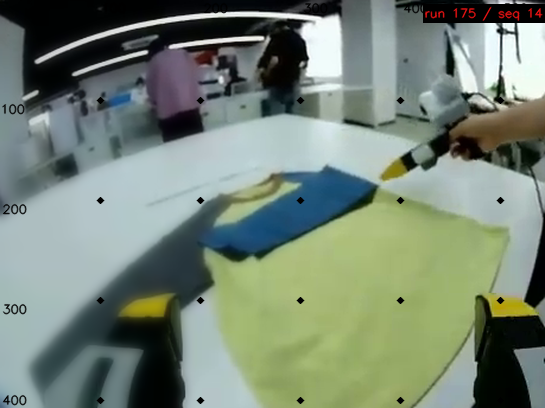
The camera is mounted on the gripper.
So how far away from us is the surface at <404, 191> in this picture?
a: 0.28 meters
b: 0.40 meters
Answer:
b
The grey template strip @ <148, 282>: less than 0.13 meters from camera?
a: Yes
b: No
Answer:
b
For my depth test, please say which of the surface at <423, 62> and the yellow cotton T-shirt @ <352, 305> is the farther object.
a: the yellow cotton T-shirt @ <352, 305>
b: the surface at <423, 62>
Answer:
b
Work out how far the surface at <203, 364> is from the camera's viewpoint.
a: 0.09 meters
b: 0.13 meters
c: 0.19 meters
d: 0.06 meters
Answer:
c
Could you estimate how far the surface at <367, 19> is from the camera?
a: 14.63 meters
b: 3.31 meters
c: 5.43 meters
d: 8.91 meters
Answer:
b
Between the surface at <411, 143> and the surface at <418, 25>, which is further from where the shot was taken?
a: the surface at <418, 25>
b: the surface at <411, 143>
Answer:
a
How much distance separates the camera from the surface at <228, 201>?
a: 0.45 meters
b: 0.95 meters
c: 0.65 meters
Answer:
a
